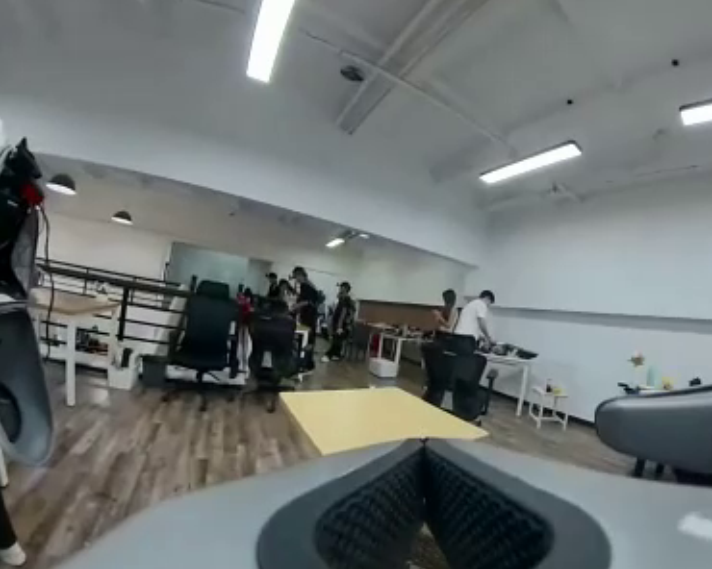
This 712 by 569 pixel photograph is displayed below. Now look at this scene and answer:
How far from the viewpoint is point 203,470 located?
1598mm

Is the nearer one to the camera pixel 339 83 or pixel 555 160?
pixel 555 160

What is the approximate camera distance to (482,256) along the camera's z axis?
4818mm

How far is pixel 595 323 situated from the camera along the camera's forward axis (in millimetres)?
2939

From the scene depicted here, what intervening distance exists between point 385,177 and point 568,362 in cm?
371.5

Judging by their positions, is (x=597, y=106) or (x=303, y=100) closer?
(x=597, y=106)

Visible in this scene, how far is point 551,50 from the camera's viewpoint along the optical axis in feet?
5.855

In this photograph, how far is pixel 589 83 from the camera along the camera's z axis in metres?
1.872

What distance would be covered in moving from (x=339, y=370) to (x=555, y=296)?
12.439ft

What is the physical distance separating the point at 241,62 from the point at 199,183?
1474mm

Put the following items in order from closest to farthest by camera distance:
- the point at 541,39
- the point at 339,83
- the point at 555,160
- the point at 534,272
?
1. the point at 541,39
2. the point at 555,160
3. the point at 339,83
4. the point at 534,272

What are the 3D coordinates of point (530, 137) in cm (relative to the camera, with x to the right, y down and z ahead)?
(201.8, -184.3, 290.1)

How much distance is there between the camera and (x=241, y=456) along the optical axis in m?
1.853

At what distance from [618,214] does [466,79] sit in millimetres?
2592

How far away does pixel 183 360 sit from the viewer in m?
2.566

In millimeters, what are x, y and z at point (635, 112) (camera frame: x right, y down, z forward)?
(2676, -1833, 1831)

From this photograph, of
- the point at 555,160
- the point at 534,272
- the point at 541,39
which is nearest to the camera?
the point at 541,39

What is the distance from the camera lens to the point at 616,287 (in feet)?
8.900

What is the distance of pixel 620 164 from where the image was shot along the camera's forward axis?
253.9 cm

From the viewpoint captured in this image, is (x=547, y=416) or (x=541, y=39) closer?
(x=541, y=39)

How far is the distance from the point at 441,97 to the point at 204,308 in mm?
3400

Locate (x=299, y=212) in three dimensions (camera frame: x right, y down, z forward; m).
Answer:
(-0.713, -0.890, 3.627)

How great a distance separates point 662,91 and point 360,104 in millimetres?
3260
